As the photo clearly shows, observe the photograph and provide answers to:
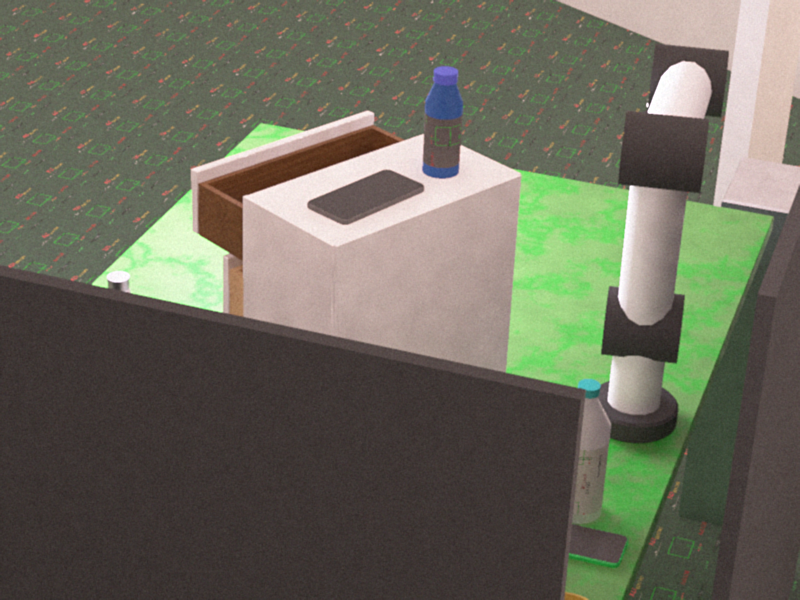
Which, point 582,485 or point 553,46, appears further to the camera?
point 553,46

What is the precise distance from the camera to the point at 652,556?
12.627ft

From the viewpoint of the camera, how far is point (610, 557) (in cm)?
251.3

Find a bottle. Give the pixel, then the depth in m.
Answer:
(443, 126), 2.346 m

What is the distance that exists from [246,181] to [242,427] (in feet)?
1.938

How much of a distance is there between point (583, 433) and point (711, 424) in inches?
54.30

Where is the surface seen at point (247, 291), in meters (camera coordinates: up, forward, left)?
(0.011, 2.372, 0.193)

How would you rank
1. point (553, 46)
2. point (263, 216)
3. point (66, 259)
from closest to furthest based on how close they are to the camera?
1. point (263, 216)
2. point (66, 259)
3. point (553, 46)

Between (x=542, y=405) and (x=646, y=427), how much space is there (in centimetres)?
99.2

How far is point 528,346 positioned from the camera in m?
3.008

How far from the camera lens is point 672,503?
4.016 meters

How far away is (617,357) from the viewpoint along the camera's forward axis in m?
2.753

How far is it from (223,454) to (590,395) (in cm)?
71.2

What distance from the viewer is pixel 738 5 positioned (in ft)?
19.971

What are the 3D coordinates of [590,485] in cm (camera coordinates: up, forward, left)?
(-25.4, 256.2, -26.1)

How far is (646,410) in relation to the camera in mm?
2777

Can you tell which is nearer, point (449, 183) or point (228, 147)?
point (449, 183)

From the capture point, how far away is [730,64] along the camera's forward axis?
6188 mm
